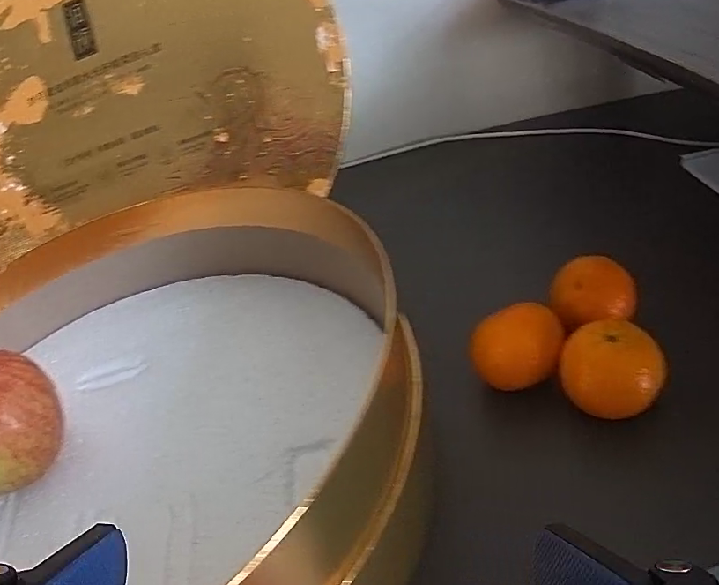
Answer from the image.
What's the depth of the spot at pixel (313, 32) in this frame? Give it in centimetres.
42.4 centimetres.

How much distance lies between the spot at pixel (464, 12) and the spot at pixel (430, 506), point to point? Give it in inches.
17.2 inches.

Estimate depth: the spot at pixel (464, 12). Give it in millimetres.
532 millimetres.

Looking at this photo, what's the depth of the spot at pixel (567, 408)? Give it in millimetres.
290 millimetres.

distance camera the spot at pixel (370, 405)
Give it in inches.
8.2 inches.

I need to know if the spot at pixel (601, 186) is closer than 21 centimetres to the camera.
Nope.

